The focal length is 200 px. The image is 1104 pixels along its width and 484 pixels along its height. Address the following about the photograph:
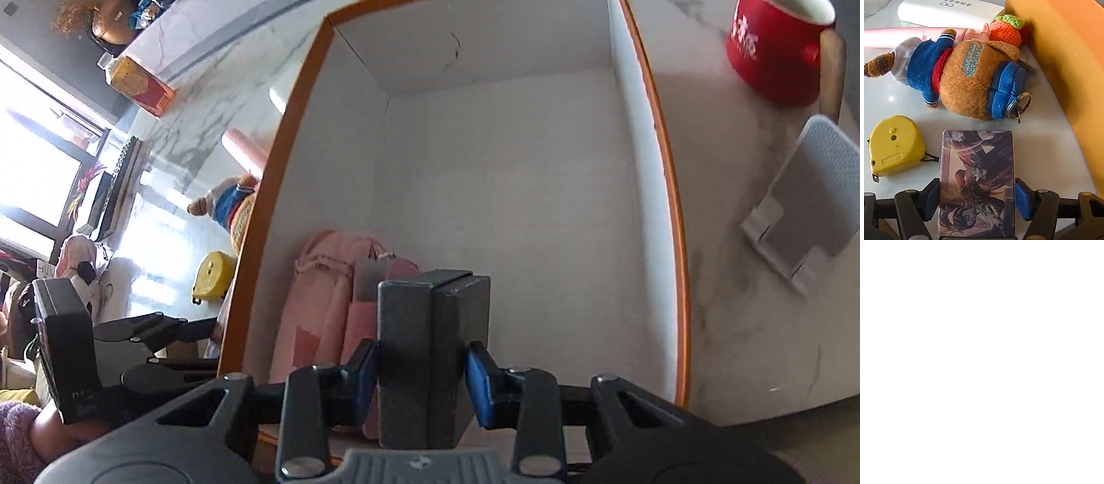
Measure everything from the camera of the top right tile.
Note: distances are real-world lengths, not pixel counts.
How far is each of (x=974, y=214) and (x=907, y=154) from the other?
69 millimetres

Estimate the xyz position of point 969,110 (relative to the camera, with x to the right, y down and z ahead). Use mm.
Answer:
(-11, -8, 152)

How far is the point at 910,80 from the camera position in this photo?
0.152 meters

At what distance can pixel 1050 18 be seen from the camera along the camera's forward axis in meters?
0.155

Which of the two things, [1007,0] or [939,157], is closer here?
[939,157]

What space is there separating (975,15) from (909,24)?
10.3 centimetres

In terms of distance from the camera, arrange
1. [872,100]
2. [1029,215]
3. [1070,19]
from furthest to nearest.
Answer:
[872,100], [1070,19], [1029,215]

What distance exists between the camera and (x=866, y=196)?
7.9cm

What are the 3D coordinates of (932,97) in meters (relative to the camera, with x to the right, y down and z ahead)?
(-0.044, -0.019, 0.165)

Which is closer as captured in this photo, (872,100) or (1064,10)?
(1064,10)

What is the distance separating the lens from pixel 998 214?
11.4 cm

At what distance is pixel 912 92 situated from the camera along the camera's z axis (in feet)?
0.616

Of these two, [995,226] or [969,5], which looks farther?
[969,5]

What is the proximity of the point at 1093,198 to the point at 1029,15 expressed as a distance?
0.622 feet

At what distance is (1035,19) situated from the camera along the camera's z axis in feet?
0.596

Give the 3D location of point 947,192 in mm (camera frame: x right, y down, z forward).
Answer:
(-24, 47, 120)

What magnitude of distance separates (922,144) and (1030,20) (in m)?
0.170

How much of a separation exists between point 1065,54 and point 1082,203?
12.5 centimetres

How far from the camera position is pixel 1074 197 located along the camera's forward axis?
14.5 centimetres

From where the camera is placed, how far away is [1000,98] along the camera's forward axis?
13.6cm

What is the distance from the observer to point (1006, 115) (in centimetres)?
14.1

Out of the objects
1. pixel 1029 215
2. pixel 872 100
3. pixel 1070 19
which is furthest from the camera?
pixel 872 100

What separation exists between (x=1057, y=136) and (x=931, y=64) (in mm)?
126
